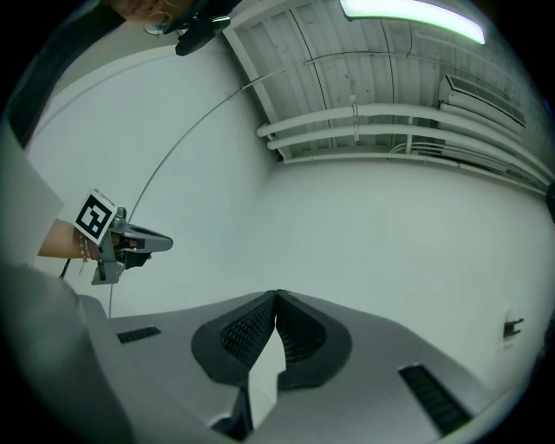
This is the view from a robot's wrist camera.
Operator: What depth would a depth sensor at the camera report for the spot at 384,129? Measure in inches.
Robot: 32.6 inches
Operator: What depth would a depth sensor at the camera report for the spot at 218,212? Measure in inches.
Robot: 39.2 inches
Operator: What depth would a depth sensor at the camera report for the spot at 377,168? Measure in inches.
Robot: 41.8 inches
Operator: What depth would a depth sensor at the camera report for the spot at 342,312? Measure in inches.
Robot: 2.6 inches
